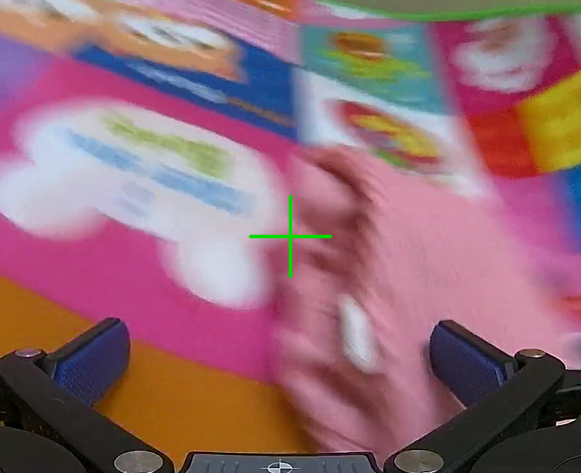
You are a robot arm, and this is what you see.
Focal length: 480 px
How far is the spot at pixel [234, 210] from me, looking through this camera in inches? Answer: 9.5
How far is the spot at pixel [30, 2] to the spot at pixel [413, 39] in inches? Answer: 19.2
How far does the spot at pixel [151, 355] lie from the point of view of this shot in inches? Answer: 6.2
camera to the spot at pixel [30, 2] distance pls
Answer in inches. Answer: 13.2
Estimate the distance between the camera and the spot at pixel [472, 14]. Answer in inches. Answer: 22.0
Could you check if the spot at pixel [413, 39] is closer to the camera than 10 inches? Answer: No
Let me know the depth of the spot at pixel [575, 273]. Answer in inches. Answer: 15.0
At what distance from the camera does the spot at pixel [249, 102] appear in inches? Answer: 13.8
